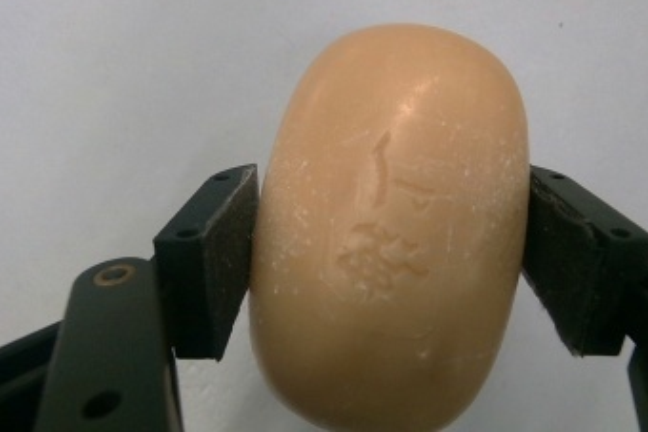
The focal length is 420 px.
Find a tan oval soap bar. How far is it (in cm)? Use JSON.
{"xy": [393, 212], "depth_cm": 7.6}
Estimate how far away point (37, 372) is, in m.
0.065
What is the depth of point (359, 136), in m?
0.080
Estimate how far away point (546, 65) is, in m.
0.160
